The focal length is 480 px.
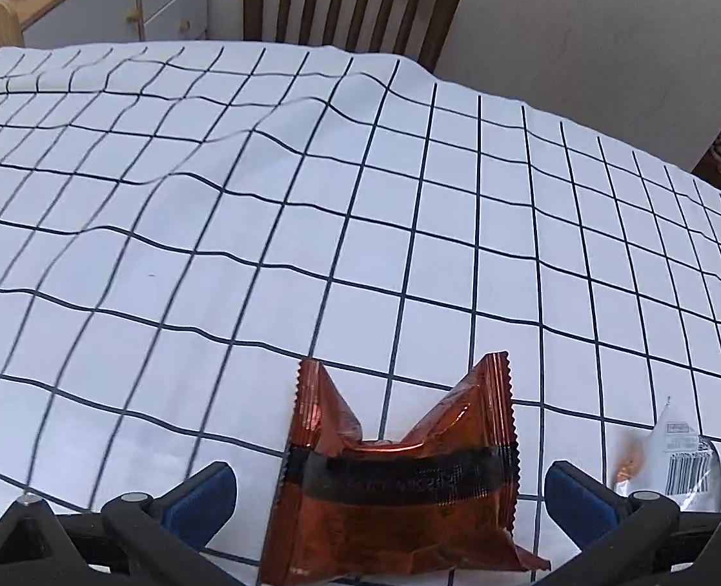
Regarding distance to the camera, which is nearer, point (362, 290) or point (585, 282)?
point (362, 290)

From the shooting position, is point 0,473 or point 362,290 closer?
point 0,473

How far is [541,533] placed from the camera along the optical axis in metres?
0.17

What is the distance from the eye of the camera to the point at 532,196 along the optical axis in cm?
28.6

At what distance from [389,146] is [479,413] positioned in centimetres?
20.0

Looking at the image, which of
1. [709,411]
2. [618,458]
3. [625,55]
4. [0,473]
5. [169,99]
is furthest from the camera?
[625,55]

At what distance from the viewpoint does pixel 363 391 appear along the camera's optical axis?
196mm

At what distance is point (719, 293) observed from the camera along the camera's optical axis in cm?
27.3

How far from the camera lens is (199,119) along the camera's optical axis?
11.17 inches

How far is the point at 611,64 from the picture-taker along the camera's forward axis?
83.2 cm

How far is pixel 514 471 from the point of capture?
0.435ft

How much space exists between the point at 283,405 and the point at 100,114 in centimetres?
24.3

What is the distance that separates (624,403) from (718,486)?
67 mm

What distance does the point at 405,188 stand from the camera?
271 mm

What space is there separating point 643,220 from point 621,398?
0.15 metres

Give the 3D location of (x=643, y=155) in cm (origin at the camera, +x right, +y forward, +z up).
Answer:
(23.7, 35.1, 12.5)

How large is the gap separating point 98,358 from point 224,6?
2.968 ft

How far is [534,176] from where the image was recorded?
0.980ft

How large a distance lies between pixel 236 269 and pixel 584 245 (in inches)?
7.83

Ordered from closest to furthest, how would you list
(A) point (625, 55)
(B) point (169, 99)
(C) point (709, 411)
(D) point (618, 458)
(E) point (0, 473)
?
(E) point (0, 473) < (D) point (618, 458) < (C) point (709, 411) < (B) point (169, 99) < (A) point (625, 55)

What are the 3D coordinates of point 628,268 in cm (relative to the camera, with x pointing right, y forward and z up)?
(16.4, 26.6, 1.9)

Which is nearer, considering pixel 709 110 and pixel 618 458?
pixel 618 458

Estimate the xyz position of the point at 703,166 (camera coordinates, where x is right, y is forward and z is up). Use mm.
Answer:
(1600, 1821, 660)
